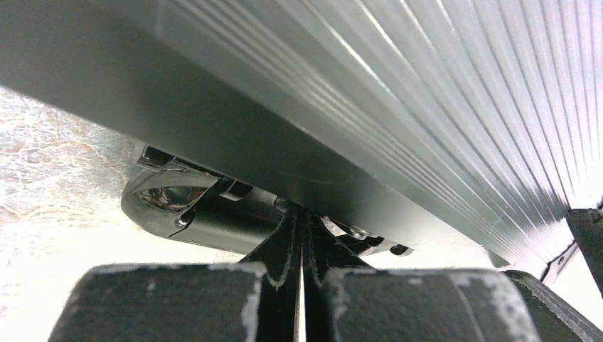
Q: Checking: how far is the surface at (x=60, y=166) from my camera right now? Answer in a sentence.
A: From the lens, the surface at (x=60, y=166) is about 10.9 centimeters away.
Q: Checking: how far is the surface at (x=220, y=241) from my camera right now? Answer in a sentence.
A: From the lens, the surface at (x=220, y=241) is about 13.6 centimeters away.
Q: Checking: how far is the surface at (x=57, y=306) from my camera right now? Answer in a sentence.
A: From the lens, the surface at (x=57, y=306) is about 12.9 centimeters away.
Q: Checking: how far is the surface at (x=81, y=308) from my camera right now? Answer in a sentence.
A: From the lens, the surface at (x=81, y=308) is about 3.1 centimeters away.
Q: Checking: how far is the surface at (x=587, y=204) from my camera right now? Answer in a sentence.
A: From the lens, the surface at (x=587, y=204) is about 16.2 centimeters away.
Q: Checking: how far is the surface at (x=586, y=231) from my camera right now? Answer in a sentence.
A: From the lens, the surface at (x=586, y=231) is about 14.5 centimeters away.
